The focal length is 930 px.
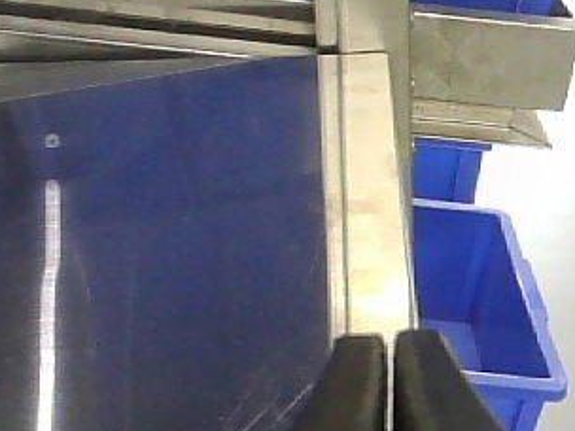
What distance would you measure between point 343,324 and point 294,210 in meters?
0.096

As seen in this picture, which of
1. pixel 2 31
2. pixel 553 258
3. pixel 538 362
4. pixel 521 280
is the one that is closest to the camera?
pixel 2 31

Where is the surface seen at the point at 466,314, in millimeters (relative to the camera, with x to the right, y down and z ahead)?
(246, 138, 1281)

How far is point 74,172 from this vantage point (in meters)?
0.512

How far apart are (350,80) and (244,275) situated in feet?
0.712

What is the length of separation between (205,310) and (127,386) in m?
0.051

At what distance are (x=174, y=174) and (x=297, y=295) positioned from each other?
0.132m

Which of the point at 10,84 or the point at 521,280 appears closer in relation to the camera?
the point at 10,84

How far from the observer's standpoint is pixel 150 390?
0.357 meters

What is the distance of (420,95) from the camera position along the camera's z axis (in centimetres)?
71.4

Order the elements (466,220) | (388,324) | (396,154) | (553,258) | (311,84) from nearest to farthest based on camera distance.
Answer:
(388,324) < (396,154) < (311,84) < (466,220) < (553,258)

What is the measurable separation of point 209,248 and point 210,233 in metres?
0.013

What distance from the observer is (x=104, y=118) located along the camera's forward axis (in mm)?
571

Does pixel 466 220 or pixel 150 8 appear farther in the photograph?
pixel 466 220

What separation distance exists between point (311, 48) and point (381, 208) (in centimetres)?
23.8

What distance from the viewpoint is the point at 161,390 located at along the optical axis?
357 mm

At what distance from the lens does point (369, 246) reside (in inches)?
17.01

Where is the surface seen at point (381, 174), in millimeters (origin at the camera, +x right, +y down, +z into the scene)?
(49, -21, 491)

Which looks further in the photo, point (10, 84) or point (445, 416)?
point (10, 84)

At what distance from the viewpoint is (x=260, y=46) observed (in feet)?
2.184

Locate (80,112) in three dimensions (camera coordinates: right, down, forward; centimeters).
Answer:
(-12.3, -6.2, 57.7)

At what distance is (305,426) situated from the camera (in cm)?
9.2

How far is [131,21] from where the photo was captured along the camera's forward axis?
0.682 meters
